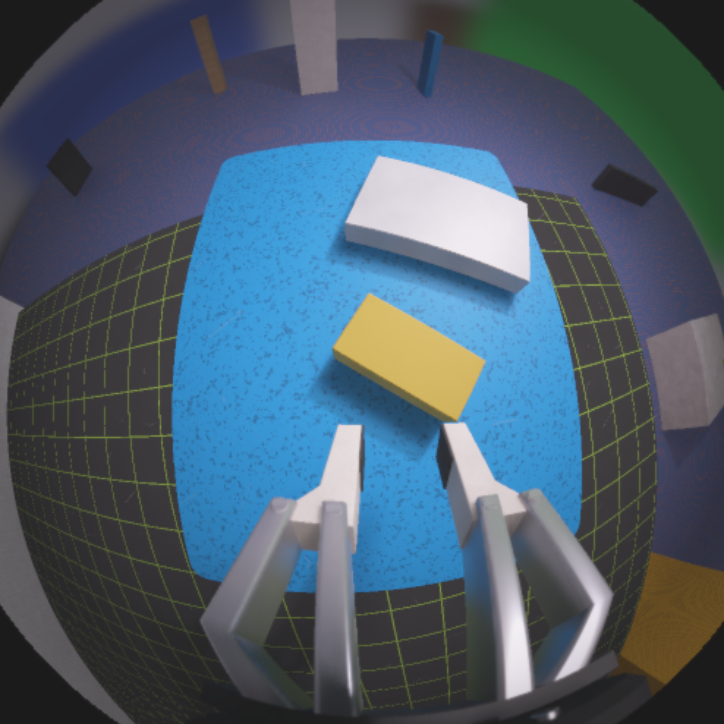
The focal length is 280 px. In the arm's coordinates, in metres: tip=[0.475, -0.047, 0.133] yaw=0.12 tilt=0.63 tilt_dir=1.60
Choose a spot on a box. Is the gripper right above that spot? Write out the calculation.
Box: at (409, 359)
Where the gripper would land if lowered vertically: (385, 434)
Offset right in the picture ≈ 0.011 m
Offset up in the picture ≈ 0.044 m
Picture right, in the arm's axes = (cos(yaw), sin(yaw)) = (cos(0.12), sin(0.12)) = (0.993, 0.120)
Picture up, in the arm's axes = (-sin(yaw), cos(yaw)) = (-0.120, 0.993)
Move = offset right × picture right + offset up × picture up = 0.011 × (0.993, 0.120) + 0.044 × (-0.120, 0.993) = (0.006, 0.045) m
New position = tip + move = (0.475, -0.047) + (0.006, 0.045) = (0.481, -0.002) m
Length of the move = √(0.006² + 0.045²) = 0.045 m
Lined up (within 0.02 m)? 0.045 ≥ 0.02, so no
